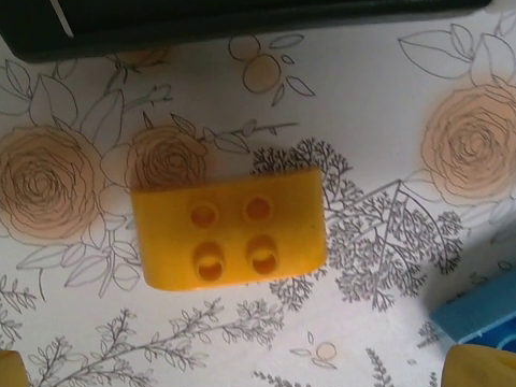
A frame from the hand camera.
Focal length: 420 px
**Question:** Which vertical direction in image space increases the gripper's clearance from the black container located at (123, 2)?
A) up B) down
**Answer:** B)

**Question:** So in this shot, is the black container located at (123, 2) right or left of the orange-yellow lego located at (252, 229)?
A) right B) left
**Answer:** B)

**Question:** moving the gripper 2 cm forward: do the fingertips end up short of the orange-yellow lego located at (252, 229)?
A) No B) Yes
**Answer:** B)

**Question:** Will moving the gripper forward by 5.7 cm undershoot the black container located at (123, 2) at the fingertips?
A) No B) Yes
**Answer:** A)

